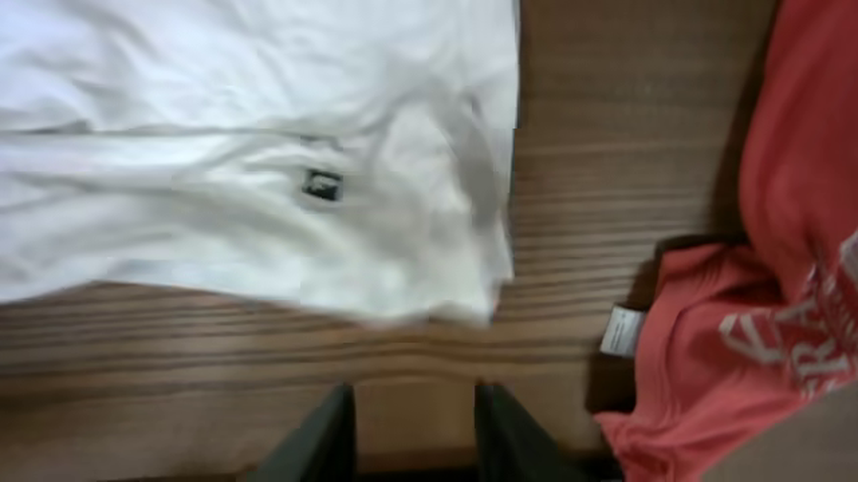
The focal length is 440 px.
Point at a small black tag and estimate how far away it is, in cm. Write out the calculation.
Location: (323, 182)
Endpoints: (306, 179), (341, 189)
Size in pixels = √((341 - 306)² + (189 - 179)²) = 36 px
Actual size ≈ 1.9 cm
Depth = focal length · actual size / size in pixels = 440 · 1.9 / 36 = 23.2 cm
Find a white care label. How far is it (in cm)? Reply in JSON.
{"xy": [626, 319], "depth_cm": 26.3}
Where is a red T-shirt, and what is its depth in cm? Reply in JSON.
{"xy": [748, 342], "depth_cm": 25.6}
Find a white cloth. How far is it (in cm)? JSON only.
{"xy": [182, 102], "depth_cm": 21.7}
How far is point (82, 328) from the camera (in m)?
0.268
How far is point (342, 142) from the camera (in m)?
0.226
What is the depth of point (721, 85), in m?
0.217
